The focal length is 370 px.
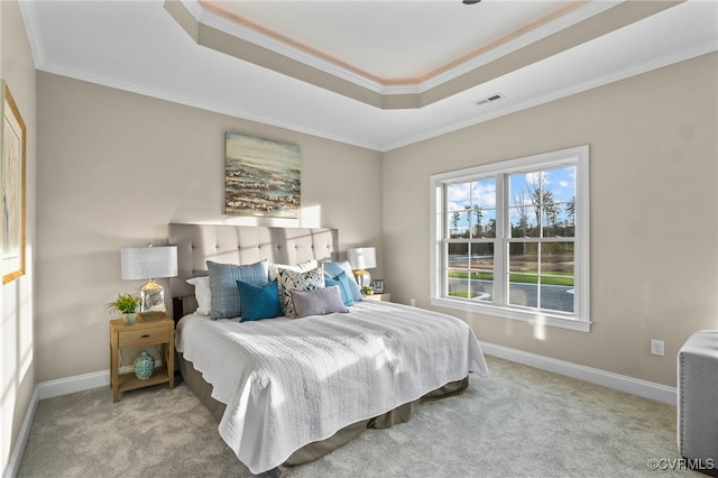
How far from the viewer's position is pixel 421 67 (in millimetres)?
3475

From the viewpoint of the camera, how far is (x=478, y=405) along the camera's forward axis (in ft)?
9.02

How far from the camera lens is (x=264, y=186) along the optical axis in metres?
4.05

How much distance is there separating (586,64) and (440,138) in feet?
5.84

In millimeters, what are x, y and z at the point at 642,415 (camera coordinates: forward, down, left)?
(2605, 1245, -1996)

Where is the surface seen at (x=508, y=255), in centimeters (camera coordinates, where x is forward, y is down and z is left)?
(396, 17, -160)

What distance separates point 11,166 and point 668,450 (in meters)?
3.97

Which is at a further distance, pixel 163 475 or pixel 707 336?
pixel 707 336

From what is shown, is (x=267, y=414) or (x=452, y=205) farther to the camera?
(x=452, y=205)

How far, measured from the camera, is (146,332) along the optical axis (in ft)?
9.62

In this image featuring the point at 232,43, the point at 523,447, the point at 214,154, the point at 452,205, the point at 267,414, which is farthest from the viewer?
the point at 452,205

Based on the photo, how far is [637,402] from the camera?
2.83m

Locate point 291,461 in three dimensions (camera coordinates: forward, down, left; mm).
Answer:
(1960, 1180, 360)

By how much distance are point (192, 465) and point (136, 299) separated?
170 cm

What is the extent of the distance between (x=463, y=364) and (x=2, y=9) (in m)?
3.49

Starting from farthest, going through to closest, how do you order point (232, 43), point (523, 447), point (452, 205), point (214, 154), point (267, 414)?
point (452, 205), point (214, 154), point (232, 43), point (523, 447), point (267, 414)

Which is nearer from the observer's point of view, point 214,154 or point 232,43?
point 232,43

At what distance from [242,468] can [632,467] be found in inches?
83.7

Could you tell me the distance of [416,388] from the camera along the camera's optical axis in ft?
8.39

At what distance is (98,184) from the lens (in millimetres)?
3090

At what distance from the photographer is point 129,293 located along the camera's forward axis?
3246 millimetres

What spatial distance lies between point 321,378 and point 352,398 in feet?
0.93

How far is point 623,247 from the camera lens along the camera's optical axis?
3074 mm
